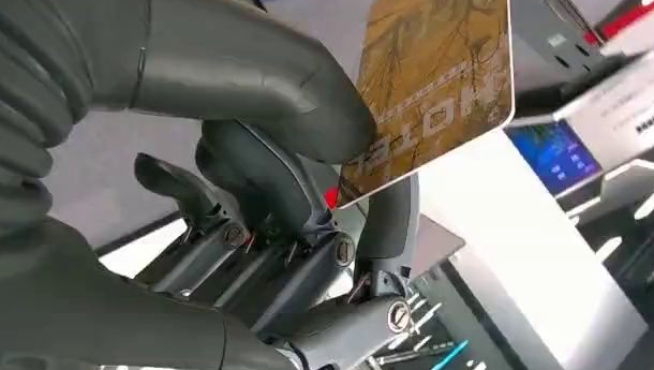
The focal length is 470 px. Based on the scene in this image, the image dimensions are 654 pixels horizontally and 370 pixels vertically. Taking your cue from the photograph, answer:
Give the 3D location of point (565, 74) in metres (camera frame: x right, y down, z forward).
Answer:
(0.631, -0.293, 1.189)

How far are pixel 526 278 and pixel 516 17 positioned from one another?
2.318 meters

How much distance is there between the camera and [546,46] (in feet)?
4.035

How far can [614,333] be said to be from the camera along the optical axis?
3068mm

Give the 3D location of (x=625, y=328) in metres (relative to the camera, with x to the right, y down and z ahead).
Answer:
(2.160, 1.037, 3.096)

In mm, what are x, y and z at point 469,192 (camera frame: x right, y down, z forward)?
(1018, 55, 3242)

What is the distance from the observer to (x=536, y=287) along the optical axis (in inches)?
121.32

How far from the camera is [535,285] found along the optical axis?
10.117 feet

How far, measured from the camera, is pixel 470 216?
3.180 metres

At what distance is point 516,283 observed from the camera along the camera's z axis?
305.9 cm

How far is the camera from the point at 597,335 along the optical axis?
303.6 cm

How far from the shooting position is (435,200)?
3174 mm

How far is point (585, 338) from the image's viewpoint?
3011 mm
